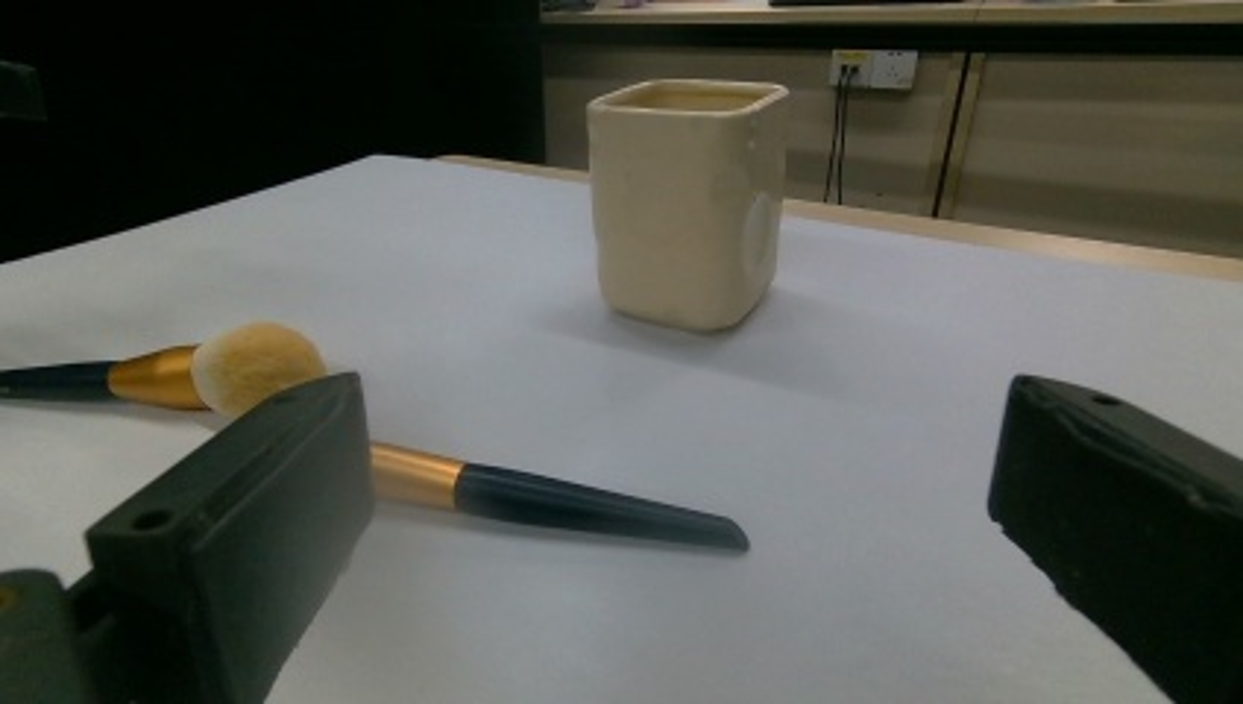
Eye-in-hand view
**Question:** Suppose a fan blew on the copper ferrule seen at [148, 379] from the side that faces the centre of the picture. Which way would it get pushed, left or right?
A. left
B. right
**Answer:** A. left

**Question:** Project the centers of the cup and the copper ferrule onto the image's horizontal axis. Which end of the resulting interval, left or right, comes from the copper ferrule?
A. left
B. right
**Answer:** A. left

